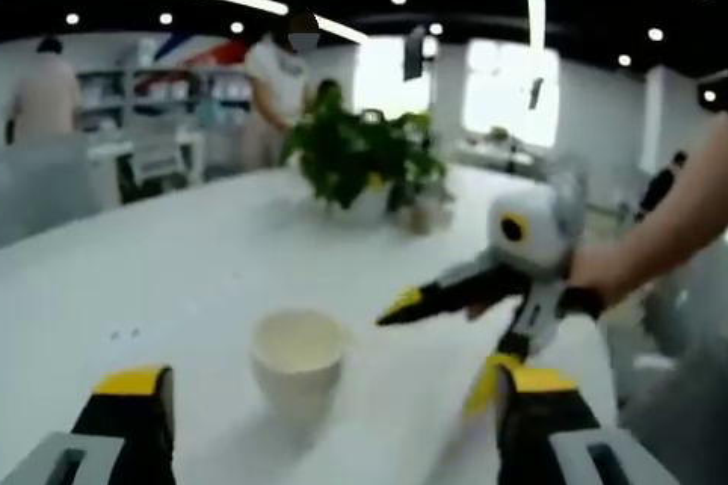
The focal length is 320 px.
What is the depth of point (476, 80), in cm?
441.5
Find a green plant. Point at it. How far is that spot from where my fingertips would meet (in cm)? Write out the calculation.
Where the fingertips would meet: pixel (321, 357), depth ≈ 12.4 cm
Green plant: pixel (351, 151), depth ≈ 62.6 cm
Ahead = object depth − fingertip depth = 62.6 − 12.4 = 50.2 cm
Right of the fingertips ≈ 5.0 cm
Down from the fingertips ≈ -21.2 cm
Straight-line distance = √(ahead² + right² + down²) = √(50.2² + 5.0² + (-21.2)²) = 54.7 cm
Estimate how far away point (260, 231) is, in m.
0.707
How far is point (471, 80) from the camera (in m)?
4.453
